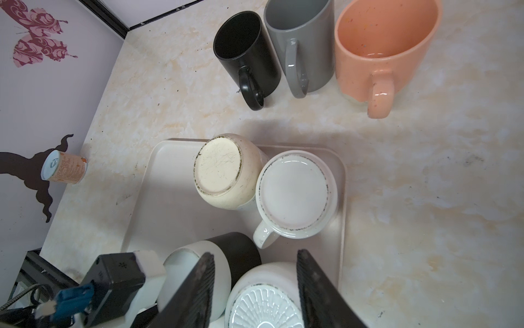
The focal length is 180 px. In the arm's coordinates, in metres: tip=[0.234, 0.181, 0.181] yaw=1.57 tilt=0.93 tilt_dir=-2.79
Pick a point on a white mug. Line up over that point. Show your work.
White mug: pixel (297, 193)
Going straight down, the gripper lands at: (308, 245)
Error right in the image: about 0.010 m (as if seen from straight overhead; perspective puts the point's pixel left of the landing spot)
Error up in the image: about 0.046 m
Image right, in the arm's axes = (cos(yaw), sin(yaw)) = (cos(1.57), sin(1.57)) = (0.001, 1.000)
Image up, in the arm's axes = (-sin(yaw), cos(yaw)) = (-1.000, 0.001)
Move = error right * image right + error up * image up = 0.010 * (0.001, 1.000) + 0.046 * (-1.000, 0.001) = (-0.046, 0.010) m
Goal = tip + move = (0.234, 0.181) + (-0.046, 0.010) = (0.188, 0.191) m
Distance to move = sqrt((-0.046)^2 + 0.010^2) = 0.047 m
Already lined up (within 0.02 m)? 0.047 >= 0.02, so no
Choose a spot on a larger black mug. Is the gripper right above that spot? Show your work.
Larger black mug: pixel (257, 64)
Going straight down, the gripper lands at: (308, 245)
Error right in the image: about -0.032 m
Error up in the image: about 0.228 m
Image right, in the arm's axes = (cos(yaw), sin(yaw)) = (cos(1.57), sin(1.57)) = (0.001, 1.000)
Image up, in the arm's axes = (-sin(yaw), cos(yaw)) = (-1.000, 0.001)
Move = error right * image right + error up * image up = -0.032 * (0.001, 1.000) + 0.228 * (-1.000, 0.001) = (-0.228, -0.032) m
Goal = tip + move = (0.234, 0.181) + (-0.228, -0.032) = (0.006, 0.149) m
Distance to move = sqrt((-0.228)^2 + (-0.032)^2) = 0.230 m
Lined up (within 0.02 m)? 0.230 >= 0.02, so no
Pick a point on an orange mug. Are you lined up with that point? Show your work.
Orange mug: pixel (384, 31)
Going straight down, the gripper lands at: (308, 245)
Error right in the image: about 0.131 m
Error up in the image: about 0.229 m
Image right, in the arm's axes = (cos(yaw), sin(yaw)) = (cos(1.57), sin(1.57)) = (0.001, 1.000)
Image up, in the arm's axes = (-sin(yaw), cos(yaw)) = (-1.000, 0.001)
Move = error right * image right + error up * image up = 0.131 * (0.001, 1.000) + 0.229 * (-1.000, 0.001) = (-0.229, 0.131) m
Goal = tip + move = (0.234, 0.181) + (-0.229, 0.131) = (0.005, 0.312) m
Distance to move = sqrt((-0.229)^2 + 0.131^2) = 0.264 m
Lined up (within 0.02 m)? 0.264 >= 0.02, so no
